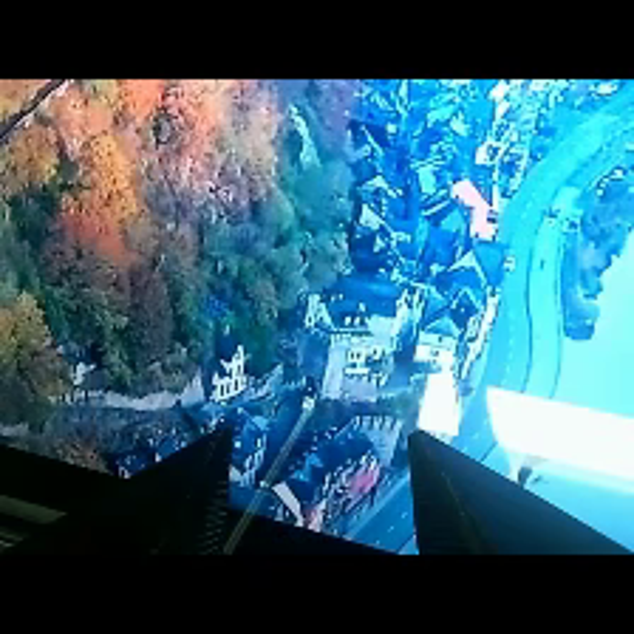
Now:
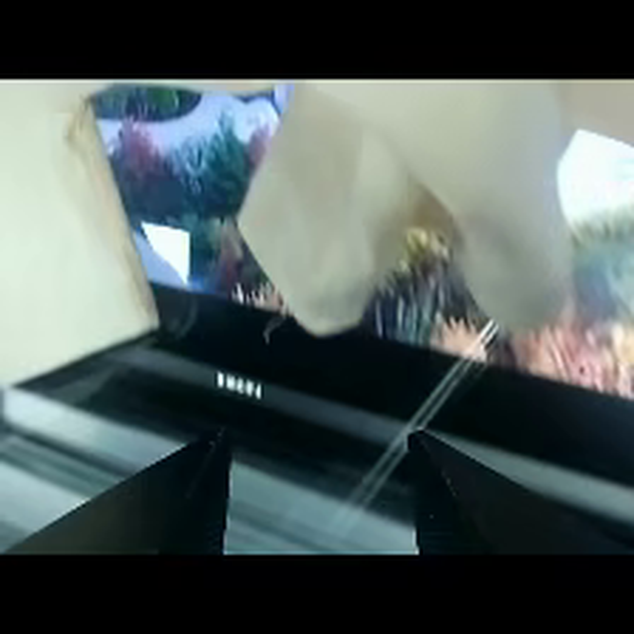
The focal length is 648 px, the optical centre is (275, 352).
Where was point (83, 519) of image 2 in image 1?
on the gripper
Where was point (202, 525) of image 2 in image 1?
on the gripper
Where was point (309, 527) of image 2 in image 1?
out of view
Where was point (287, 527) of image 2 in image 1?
out of view
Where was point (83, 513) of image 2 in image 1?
on the gripper
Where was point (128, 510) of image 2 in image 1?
on the gripper
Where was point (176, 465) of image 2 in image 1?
on the gripper
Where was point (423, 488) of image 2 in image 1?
on the gripper
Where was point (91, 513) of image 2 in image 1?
on the gripper
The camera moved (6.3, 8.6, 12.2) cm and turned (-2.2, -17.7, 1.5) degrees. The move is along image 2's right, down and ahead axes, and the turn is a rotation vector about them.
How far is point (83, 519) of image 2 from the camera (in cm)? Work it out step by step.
Match in image 1: it moves with the camera, so can't triangulate
Depth by eye ≈ 11.0 cm
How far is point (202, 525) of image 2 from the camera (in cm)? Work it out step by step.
Match in image 1: it moves with the camera, so can't triangulate
Depth by eye ≈ 14.6 cm
